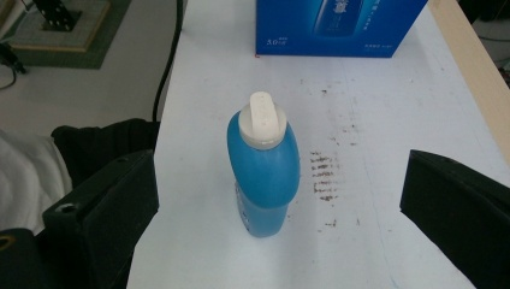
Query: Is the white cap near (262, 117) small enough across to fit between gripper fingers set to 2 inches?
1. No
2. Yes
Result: 2
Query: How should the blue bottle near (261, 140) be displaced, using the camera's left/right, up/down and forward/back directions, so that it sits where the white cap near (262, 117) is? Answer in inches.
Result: Right 0.0 inches, up 0.6 inches, back 0.1 inches.
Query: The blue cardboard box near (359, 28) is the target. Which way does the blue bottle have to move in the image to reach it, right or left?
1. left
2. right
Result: 2
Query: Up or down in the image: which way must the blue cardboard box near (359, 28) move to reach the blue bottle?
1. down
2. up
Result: 1
